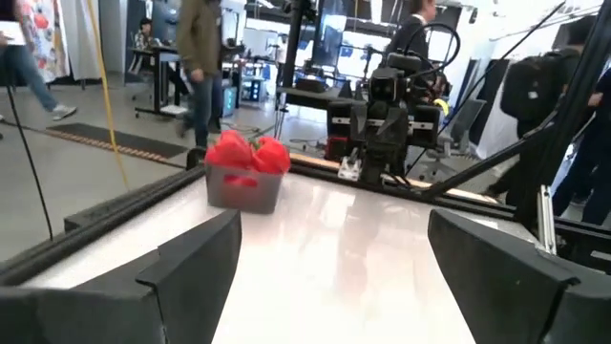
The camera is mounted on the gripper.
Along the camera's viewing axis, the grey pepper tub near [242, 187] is 22.2 in out.
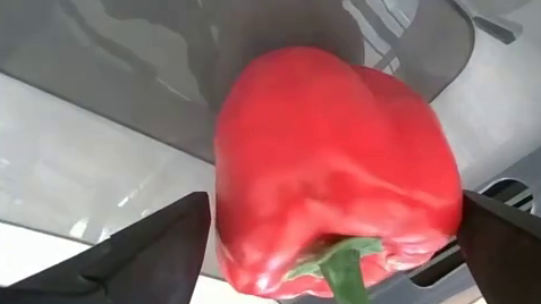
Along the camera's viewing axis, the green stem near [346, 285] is 3.7 in out.
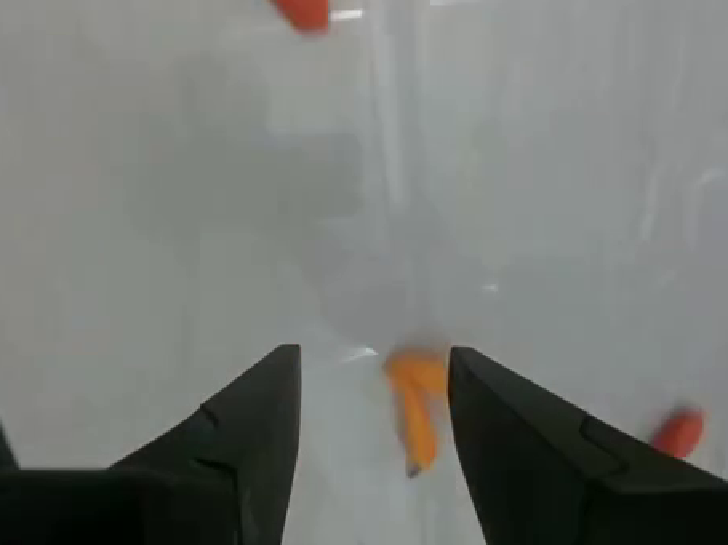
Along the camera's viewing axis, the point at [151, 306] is 7.6 in out.
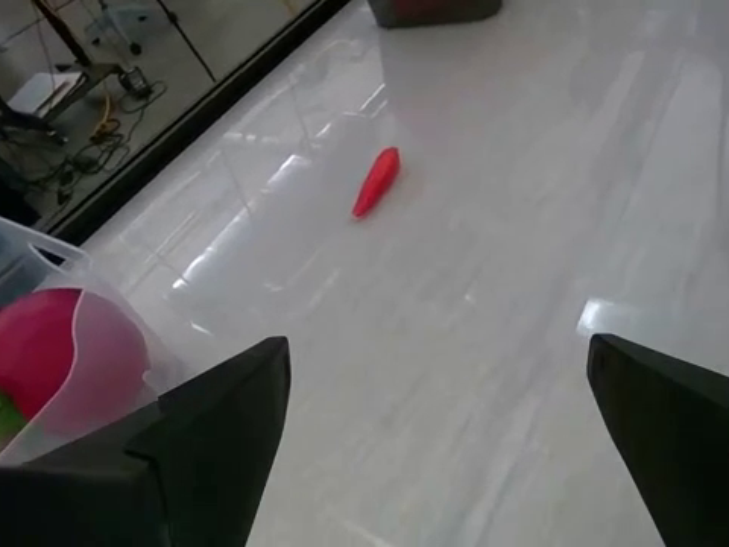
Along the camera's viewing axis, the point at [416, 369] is 9.5 in out.
